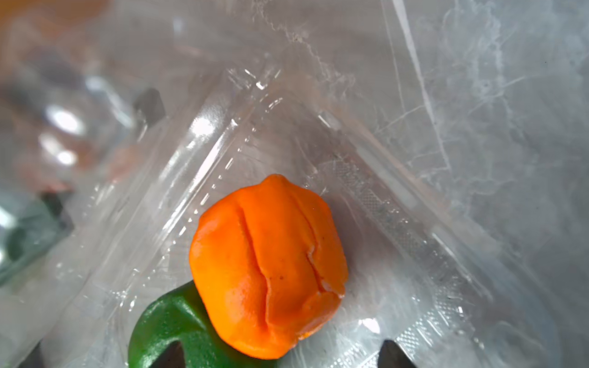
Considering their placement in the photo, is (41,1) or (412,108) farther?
(41,1)

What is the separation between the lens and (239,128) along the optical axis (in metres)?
0.227

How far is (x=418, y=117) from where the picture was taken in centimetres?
15.4

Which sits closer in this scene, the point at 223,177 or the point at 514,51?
the point at 514,51

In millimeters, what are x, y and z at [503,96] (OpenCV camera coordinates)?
(89, -35, 135)

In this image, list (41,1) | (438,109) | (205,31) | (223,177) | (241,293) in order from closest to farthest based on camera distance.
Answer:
(241,293), (438,109), (223,177), (205,31), (41,1)

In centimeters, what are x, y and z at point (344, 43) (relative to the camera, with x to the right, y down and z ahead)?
(2.9, -7.9, 18.6)

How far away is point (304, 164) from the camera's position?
189 millimetres

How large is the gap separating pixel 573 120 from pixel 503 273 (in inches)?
2.37

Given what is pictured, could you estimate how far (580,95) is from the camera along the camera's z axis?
0.121 metres

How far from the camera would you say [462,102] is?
144 millimetres

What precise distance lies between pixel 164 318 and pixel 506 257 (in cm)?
15.2

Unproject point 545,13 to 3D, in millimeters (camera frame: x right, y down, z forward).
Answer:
(104, -66, 132)

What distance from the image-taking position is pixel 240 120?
0.746 ft

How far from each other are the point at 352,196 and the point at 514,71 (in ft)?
0.284

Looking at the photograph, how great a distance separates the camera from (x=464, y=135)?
0.141 metres

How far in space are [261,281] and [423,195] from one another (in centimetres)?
8.4

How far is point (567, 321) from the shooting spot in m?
0.113

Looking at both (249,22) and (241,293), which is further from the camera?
(249,22)

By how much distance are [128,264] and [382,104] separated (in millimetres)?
261

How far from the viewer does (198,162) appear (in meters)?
0.248

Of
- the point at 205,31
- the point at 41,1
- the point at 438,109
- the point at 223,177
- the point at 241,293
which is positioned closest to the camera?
the point at 241,293

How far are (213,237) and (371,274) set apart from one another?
79mm
